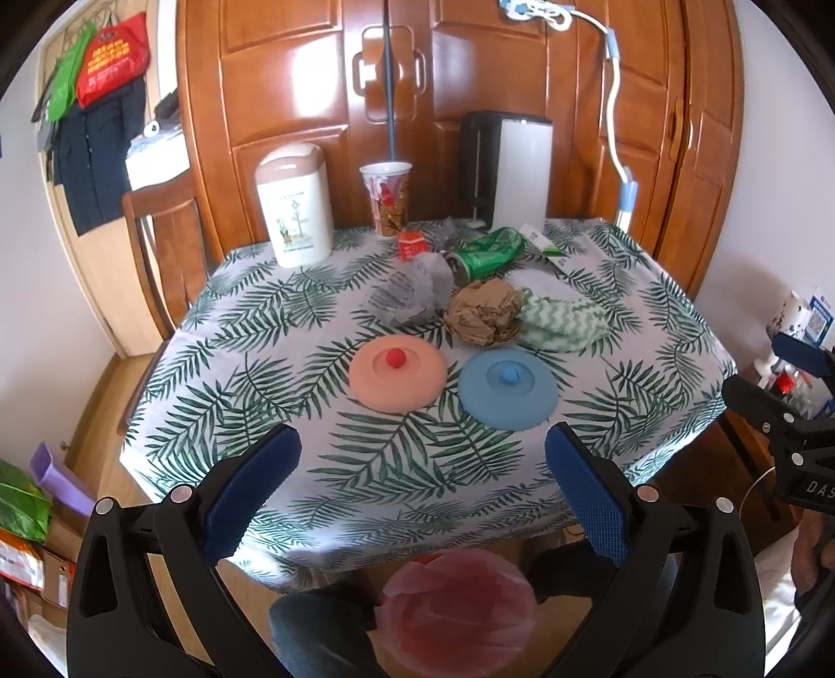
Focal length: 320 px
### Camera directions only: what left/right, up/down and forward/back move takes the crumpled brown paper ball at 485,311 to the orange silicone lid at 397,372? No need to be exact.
8 cm left, 6 cm down and 1 cm forward

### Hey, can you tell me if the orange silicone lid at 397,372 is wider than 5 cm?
yep

